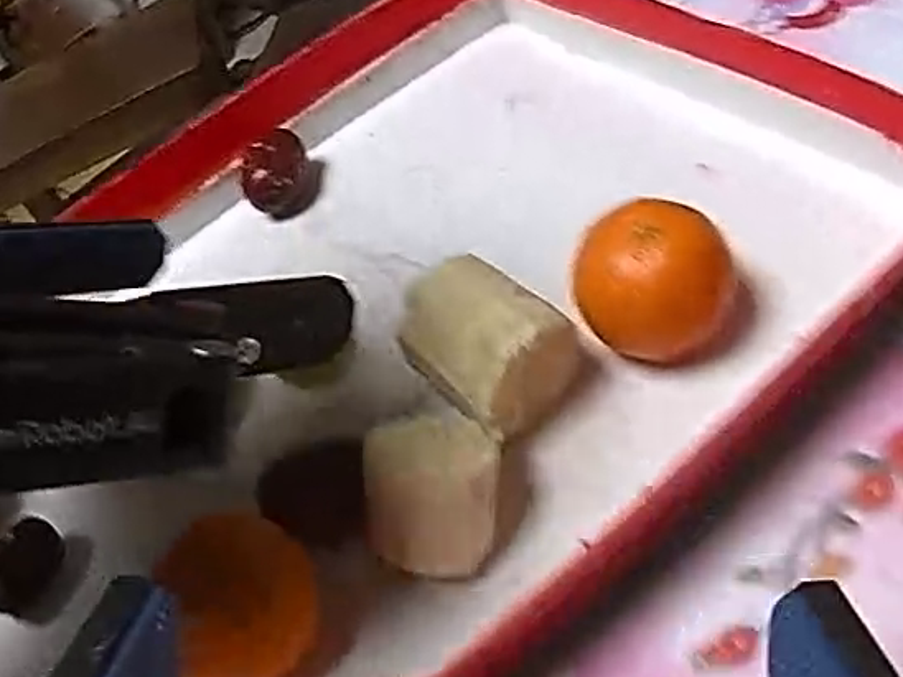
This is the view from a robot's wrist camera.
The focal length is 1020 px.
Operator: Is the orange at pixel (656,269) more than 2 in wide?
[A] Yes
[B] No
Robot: [B]
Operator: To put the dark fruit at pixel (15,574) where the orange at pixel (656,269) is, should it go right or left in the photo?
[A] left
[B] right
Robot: [B]
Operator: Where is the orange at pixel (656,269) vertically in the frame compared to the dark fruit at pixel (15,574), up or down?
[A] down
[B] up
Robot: [B]
